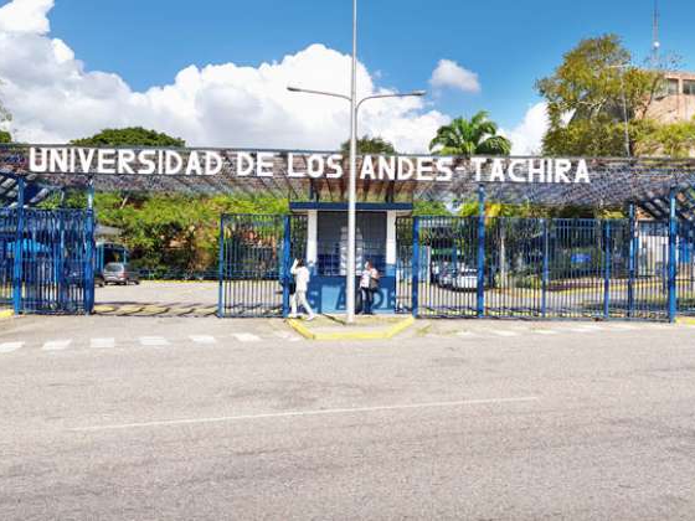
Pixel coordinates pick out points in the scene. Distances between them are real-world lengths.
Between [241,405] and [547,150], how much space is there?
35.6m

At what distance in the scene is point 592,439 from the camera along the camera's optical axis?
6081 mm

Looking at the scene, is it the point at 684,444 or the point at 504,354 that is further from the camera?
the point at 504,354

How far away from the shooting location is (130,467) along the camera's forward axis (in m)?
5.45

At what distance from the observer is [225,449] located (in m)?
5.92

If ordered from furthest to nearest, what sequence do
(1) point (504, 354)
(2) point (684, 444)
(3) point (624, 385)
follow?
1. (1) point (504, 354)
2. (3) point (624, 385)
3. (2) point (684, 444)

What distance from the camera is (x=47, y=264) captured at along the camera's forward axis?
66.8 feet

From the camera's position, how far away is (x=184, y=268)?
5095 cm

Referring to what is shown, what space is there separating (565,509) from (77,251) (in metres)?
18.9

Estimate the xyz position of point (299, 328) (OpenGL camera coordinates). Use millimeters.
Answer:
(-1128, -1605, -16413)

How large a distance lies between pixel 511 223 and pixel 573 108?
2013 cm

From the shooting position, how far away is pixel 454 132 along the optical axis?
4541cm

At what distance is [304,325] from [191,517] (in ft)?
40.8

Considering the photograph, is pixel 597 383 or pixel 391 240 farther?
pixel 391 240

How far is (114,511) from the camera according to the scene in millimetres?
4499

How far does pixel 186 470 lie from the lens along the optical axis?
5328 mm

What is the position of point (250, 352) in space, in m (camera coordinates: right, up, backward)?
(-1.75, -1.66, -12.49)

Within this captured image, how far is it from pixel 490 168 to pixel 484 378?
9.76 meters

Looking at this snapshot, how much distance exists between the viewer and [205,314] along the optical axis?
2140 centimetres

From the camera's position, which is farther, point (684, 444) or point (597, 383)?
point (597, 383)

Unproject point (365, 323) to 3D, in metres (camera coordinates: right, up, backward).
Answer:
(0.45, -1.56, -17.18)

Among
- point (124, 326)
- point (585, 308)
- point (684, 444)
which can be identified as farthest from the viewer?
point (585, 308)

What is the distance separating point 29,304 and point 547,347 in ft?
49.5
